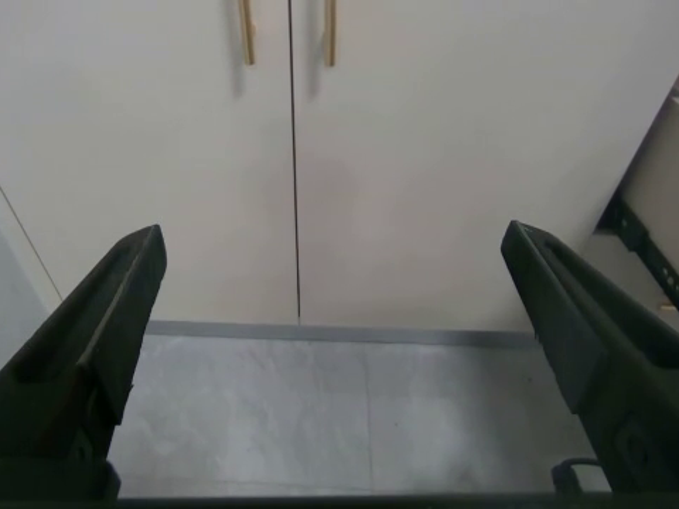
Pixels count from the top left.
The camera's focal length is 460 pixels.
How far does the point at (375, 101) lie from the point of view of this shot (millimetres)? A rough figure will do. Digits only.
537

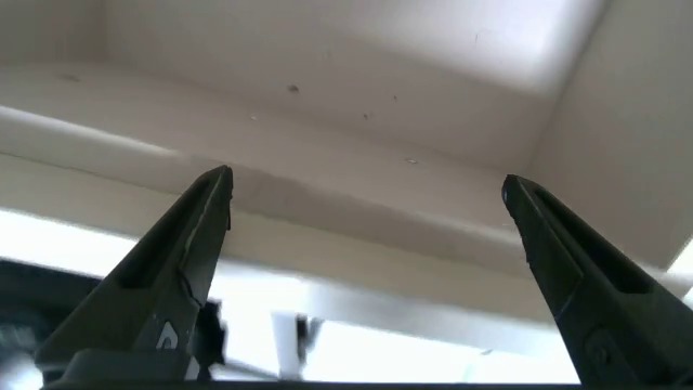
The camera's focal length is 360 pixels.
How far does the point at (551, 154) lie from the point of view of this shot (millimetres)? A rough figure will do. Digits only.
259

